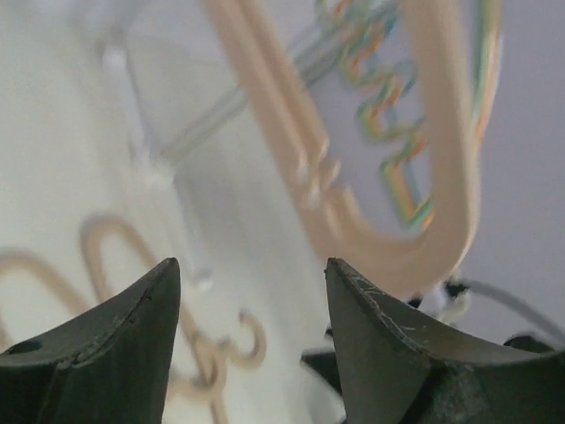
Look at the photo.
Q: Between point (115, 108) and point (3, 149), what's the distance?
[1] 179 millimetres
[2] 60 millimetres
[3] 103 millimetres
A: 1
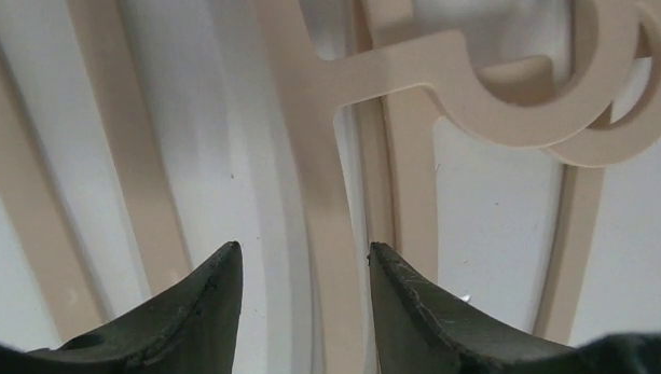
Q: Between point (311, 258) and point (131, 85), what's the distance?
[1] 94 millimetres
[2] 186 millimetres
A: 1
